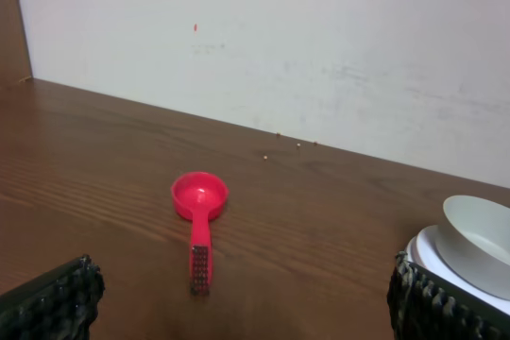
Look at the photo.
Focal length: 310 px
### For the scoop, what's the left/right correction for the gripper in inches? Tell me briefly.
2.3 in to the left, roughly.

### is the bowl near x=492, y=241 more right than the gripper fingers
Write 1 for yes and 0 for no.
1

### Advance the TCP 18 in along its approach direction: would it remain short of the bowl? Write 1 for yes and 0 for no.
0

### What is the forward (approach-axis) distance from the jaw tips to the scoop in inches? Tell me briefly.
10.2 in forward.

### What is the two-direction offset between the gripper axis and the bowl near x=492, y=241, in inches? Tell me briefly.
It's 11.1 in to the right and 6.1 in down.

